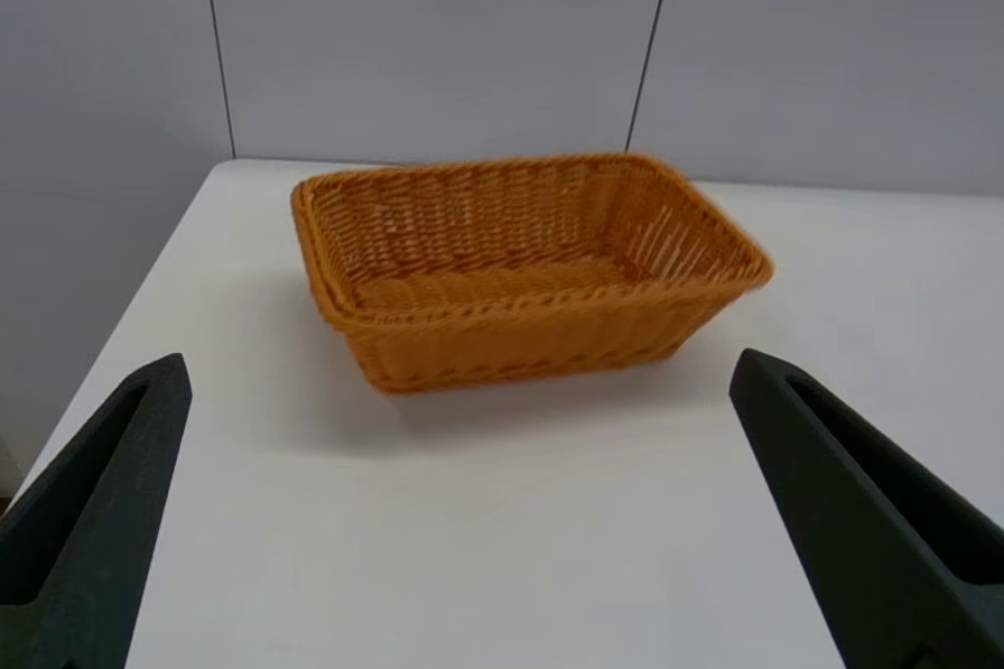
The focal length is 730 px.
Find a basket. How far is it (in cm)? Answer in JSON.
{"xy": [519, 268], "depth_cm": 60.9}
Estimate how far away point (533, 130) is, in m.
0.721
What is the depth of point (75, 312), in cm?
92.8
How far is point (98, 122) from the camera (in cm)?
74.6
